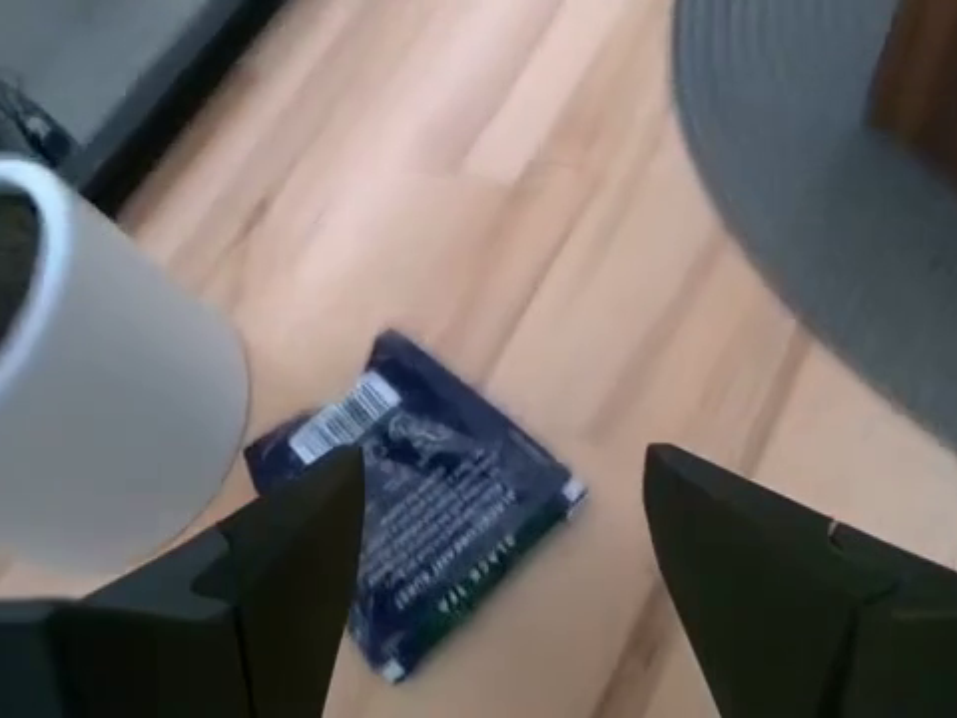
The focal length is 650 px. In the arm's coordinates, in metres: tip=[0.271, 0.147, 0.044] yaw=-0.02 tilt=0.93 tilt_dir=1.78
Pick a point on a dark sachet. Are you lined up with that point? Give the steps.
Dark sachet: pixel (469, 489)
Where the gripper would land if it went straight down: (559, 557)
Gap right in the picture ≈ -0.019 m
Gap up in the picture ≈ 0.017 m
Picture right, in the arm's axes = (cos(yaw), sin(yaw)) = (cos(-0.02), sin(-0.02)) = (1.000, -0.020)
Picture up, in the arm's axes = (-sin(yaw), cos(yaw)) = (0.020, 1.000)
Move = gap right × picture right + gap up × picture up = -0.019 × (1.000, -0.020) + 0.017 × (0.020, 1.000) = (-0.019, 0.017) m
Target = tip + move = (0.271, 0.147) + (-0.019, 0.017) = (0.252, 0.164) m
Length of the move = √((-0.019)² + 0.017²) = 0.025 m
Lined up (within 0.02 m)? 0.025 ≥ 0.02, so no
